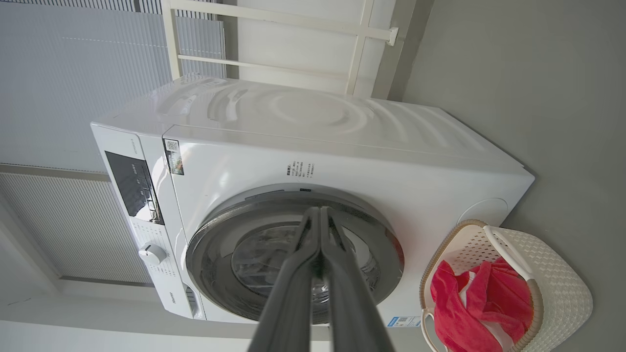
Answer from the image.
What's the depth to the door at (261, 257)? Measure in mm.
It's roughly 586 mm from the lens.

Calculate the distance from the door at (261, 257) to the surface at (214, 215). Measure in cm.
They're about 18.6 cm apart.

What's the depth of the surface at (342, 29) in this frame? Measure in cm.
The camera is 116.2 cm from the surface at (342, 29).

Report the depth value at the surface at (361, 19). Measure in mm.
The surface at (361, 19) sits about 1152 mm away.

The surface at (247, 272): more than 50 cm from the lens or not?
Yep

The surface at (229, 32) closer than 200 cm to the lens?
Yep

